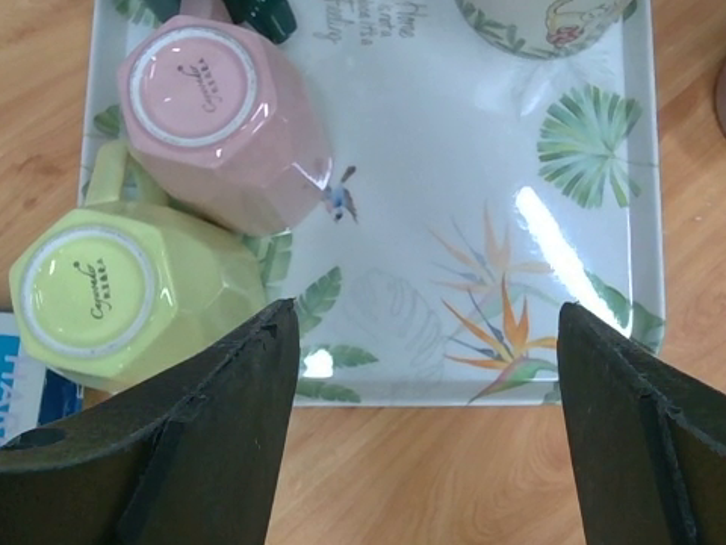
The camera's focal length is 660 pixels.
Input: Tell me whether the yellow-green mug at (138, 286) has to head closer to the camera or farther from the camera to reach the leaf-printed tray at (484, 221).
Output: Farther.
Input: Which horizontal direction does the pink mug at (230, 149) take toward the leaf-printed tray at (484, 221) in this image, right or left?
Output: Right.
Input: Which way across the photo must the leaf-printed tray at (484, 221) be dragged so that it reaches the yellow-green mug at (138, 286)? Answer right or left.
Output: Left.
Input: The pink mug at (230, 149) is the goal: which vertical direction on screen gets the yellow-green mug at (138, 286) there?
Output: Up.
